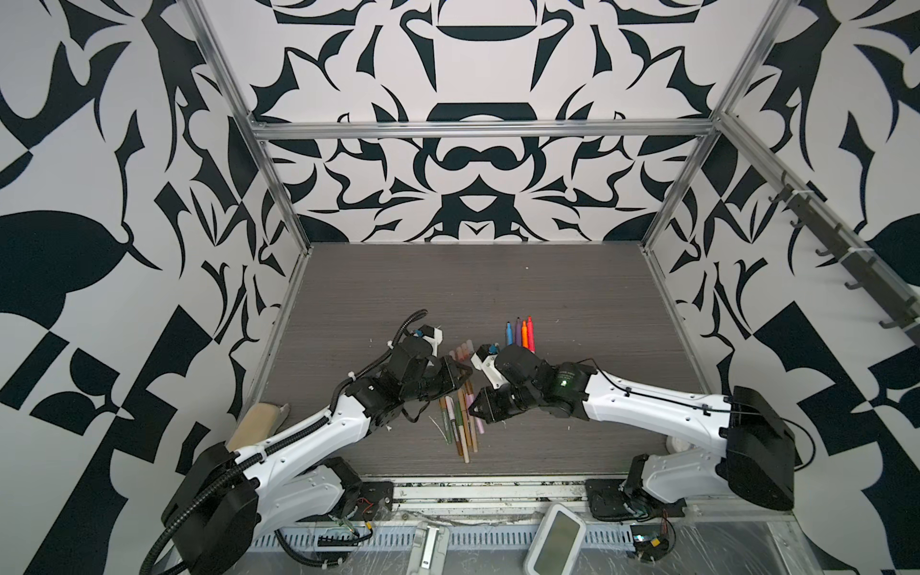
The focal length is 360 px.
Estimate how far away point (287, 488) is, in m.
0.545
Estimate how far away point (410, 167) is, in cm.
106.1
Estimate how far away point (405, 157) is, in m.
1.033
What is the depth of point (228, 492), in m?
0.403
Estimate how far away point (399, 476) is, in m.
0.790
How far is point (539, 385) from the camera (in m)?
0.603
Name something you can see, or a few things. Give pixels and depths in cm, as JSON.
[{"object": "green cap beige pen", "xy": [457, 409], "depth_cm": 86.4}]
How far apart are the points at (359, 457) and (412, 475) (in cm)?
12.8
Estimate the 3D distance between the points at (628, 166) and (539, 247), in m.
0.369
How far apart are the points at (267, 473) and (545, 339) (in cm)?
73.6
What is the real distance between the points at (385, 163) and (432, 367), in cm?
63.1
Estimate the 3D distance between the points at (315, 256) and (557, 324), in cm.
81.6
